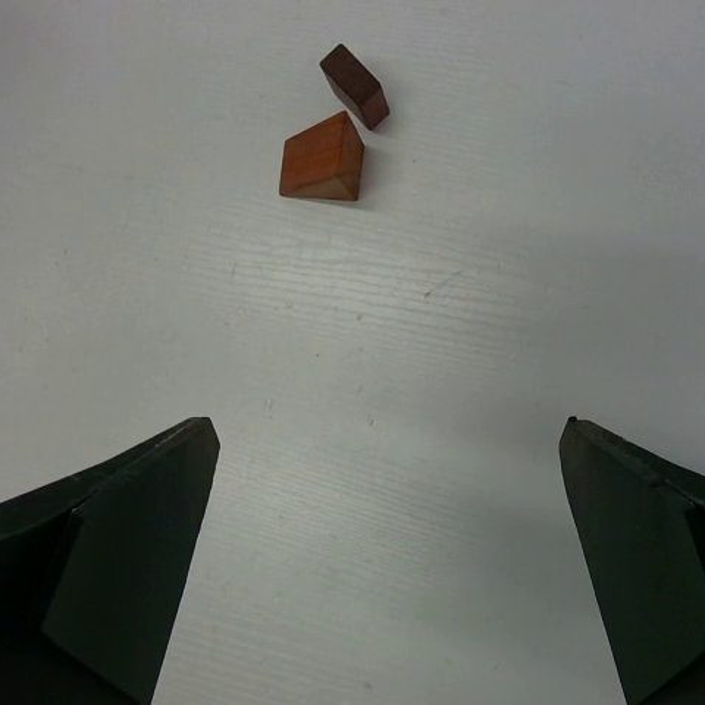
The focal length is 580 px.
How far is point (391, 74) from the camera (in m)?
0.289
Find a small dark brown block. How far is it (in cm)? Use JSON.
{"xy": [351, 81], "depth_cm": 26.1}
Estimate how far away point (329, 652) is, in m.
0.284
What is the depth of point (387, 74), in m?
0.289
